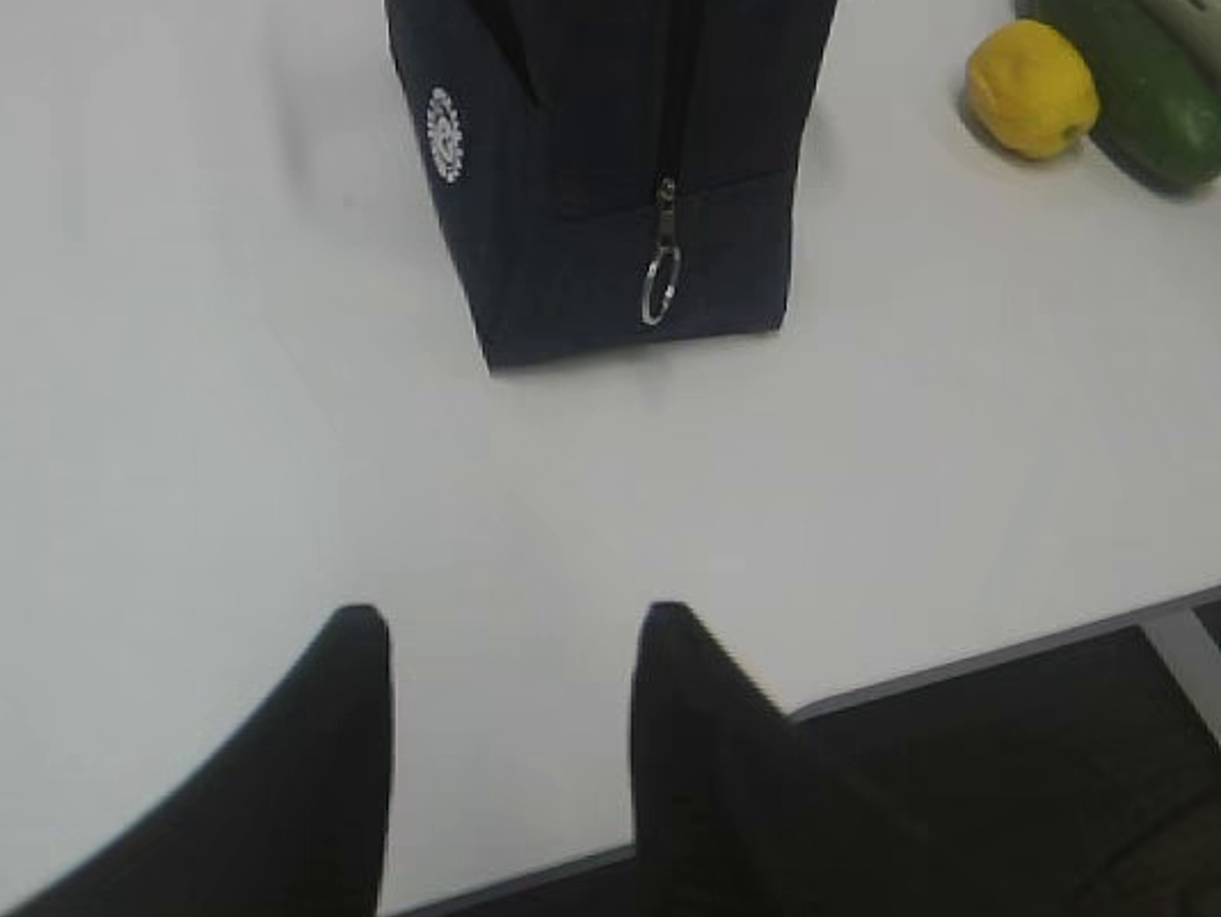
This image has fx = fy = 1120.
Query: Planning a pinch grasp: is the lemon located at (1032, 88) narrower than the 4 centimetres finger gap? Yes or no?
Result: No.
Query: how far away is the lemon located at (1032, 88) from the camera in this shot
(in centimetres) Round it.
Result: 47
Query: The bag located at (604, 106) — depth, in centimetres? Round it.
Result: 33
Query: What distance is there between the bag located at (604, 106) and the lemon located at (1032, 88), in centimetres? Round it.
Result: 24
